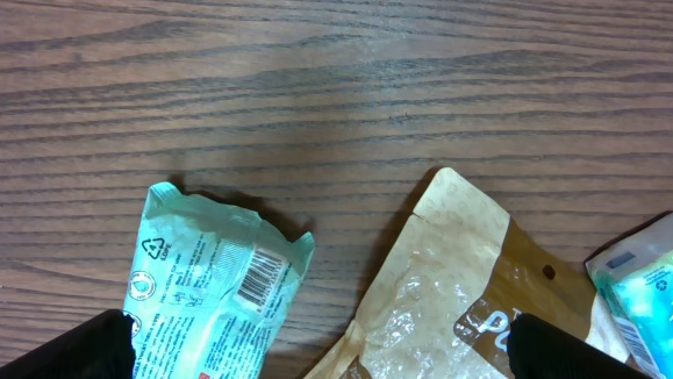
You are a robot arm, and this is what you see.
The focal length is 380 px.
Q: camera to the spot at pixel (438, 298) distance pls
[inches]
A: 6.5 in
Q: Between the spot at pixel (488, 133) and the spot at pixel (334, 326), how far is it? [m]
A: 0.125 m
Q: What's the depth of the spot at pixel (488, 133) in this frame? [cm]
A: 17.9 cm
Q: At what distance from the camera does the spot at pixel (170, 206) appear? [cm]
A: 16.2 cm
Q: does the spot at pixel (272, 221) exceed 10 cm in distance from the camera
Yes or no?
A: Yes
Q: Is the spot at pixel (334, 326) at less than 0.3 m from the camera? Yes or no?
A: Yes
